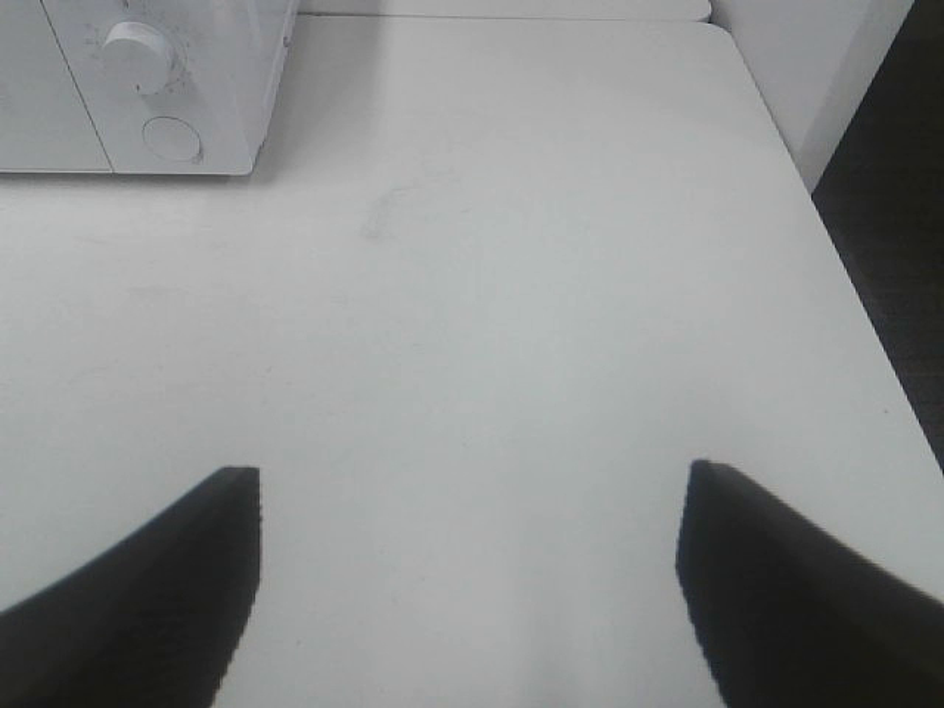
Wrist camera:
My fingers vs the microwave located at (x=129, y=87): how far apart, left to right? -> Left 189 millimeters.
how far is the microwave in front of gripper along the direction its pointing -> Around 349 millimeters.
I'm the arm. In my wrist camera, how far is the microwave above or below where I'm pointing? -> Up 47 millimeters.
